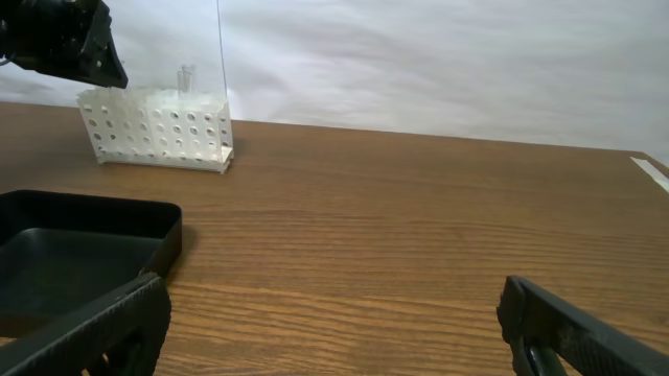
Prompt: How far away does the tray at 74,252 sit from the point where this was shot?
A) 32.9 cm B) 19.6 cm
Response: A

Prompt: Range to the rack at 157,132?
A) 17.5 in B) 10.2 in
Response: A

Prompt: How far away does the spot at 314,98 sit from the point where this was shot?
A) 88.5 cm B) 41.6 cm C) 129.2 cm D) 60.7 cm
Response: D

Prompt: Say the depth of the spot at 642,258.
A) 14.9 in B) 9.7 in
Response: A

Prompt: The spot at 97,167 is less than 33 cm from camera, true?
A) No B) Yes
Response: A

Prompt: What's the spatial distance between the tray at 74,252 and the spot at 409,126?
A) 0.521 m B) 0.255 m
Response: A

